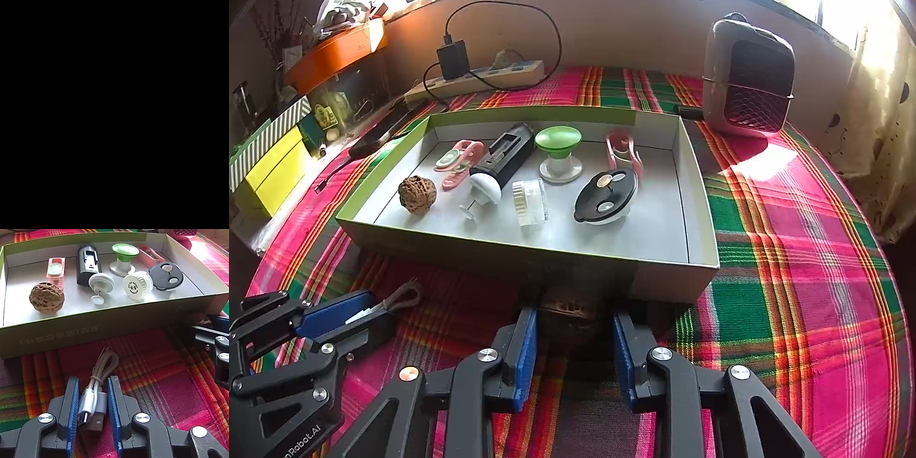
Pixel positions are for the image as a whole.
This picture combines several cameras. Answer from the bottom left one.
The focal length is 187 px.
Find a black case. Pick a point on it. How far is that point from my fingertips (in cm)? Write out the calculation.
Where the fingertips would meet: pixel (92, 383), depth ≈ 13.1 cm
Black case: pixel (88, 265), depth ≈ 19.2 cm
Forward = object depth − fingertip depth = 19.2 − 13.1 = 6.1 cm
Right of the fingertips ≈ -0.4 cm
Down from the fingertips ≈ -10.9 cm
Total distance = √(forward² + right² + down²) = √(6.1² + (-0.4)² + (-10.9)²) = 12.5 cm
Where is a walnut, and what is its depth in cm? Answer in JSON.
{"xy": [47, 297], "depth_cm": 15.1}
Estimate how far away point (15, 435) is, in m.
0.069
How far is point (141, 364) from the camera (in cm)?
14.3
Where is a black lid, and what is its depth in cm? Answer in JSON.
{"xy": [166, 276], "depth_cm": 19.6}
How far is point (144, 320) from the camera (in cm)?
15.0
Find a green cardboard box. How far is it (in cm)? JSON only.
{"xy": [62, 332], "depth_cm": 13.2}
